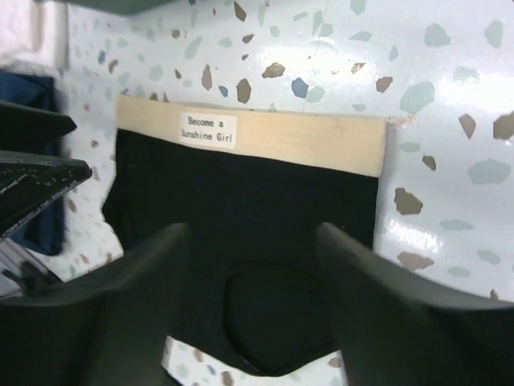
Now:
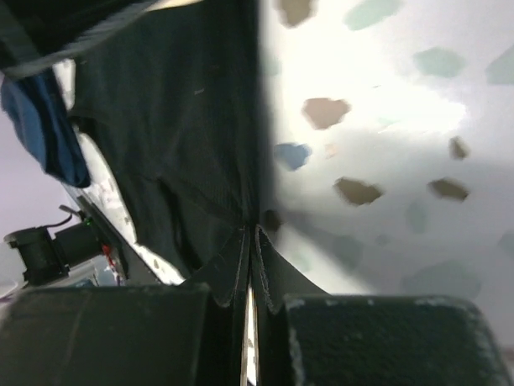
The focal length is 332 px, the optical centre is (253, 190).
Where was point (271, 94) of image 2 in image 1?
[374, 242]
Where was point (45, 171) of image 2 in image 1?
[21, 237]
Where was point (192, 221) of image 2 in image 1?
[250, 309]
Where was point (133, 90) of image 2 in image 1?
[216, 200]
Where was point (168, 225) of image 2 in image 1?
[216, 311]
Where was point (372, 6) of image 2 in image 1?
[457, 223]
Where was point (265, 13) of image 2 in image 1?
[384, 201]
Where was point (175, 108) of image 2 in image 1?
[273, 227]
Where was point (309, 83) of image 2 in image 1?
[407, 244]
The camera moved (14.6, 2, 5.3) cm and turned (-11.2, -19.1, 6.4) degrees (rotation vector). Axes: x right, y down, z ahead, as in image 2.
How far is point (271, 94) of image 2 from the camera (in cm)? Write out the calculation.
Match in image 1: (374, 242)
Lens distortion: small
Corrected for the turn = (374, 242) rotated by (11.2, 19.1, -6.4) degrees = (524, 157)
Disparity in x = 524 − 271 = 253 px
Pixels from centre = 524 − 253 = 271 px
Depth = (focal length × move right − pixels from centre × move ahead) ÷ disparity = (332 × 14.6 − 271 × 5.3) ÷ 253 = (4847.2 − 1436.3) ÷ 253 = 3410.9 ÷ 253 = 13.5 cm
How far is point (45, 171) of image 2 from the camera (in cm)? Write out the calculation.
Match in image 1: (21, 237)
Lens distortion: small
Corrected for the turn = (21, 237) rotated by (11.2, 19.1, -6.4) degrees = (163, 185)
Disparity in x = 163 − 45 = 118 px
Pixels from centre = 163 − 253 = -90 px
Depth = (focal length × move right − pixels from centre × move ahead) ÷ disparity = (332 × 14.6 − (-90) × 5.3) ÷ 118 = (4847.2 − (-477)) ÷ 118 = 5324.2 ÷ 118 = 45.1 cm
